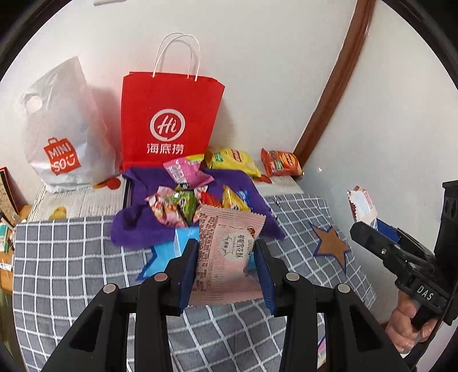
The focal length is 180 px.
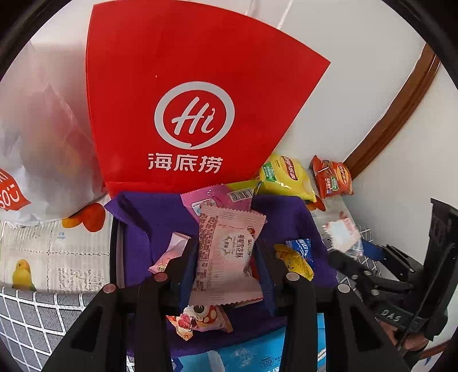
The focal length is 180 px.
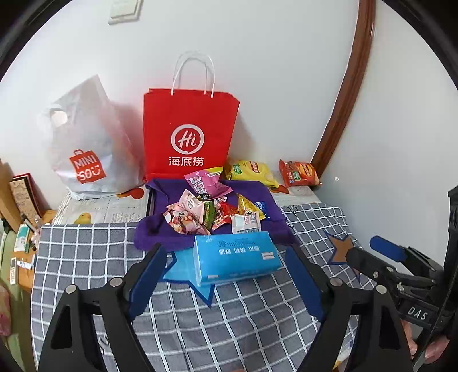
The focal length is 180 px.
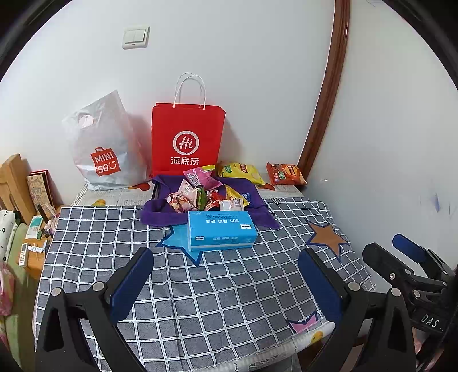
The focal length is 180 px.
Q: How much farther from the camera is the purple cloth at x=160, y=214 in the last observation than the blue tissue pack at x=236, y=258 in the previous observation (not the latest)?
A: 0.119 m
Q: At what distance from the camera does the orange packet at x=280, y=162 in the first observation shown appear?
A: approx. 0.646 m
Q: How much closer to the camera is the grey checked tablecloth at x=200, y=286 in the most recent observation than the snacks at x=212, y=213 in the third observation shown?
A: 0.081 m
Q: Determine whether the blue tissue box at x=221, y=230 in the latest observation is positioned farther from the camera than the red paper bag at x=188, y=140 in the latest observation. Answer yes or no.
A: no
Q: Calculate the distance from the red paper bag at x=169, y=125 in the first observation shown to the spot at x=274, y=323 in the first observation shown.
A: approx. 0.470 m
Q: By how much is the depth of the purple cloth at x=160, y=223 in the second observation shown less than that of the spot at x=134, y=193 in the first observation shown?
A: 0.142 m
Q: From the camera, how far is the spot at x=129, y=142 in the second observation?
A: approx. 0.166 m
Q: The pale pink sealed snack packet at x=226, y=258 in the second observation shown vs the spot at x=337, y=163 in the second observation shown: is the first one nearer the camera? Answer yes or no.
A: yes
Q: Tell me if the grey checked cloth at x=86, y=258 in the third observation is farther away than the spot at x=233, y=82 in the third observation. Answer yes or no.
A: no
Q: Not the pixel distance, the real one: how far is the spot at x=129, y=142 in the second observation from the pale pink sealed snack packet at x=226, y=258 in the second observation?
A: approx. 0.157 m
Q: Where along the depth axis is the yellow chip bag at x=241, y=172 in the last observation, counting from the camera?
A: approx. 0.684 m
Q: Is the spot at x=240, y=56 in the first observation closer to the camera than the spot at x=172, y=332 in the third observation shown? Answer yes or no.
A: no
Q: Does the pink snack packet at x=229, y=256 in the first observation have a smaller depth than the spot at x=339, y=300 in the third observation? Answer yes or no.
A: no
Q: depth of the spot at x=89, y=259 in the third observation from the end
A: approx. 0.176 m
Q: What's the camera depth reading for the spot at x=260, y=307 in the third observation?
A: approx. 0.284 m
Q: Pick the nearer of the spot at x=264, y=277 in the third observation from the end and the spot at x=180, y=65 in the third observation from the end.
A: the spot at x=264, y=277 in the third observation from the end
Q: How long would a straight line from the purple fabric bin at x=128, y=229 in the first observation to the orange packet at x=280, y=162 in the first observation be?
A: approx. 0.564 m
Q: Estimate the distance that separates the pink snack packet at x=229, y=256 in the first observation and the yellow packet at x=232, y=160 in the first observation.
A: approx. 0.472 m
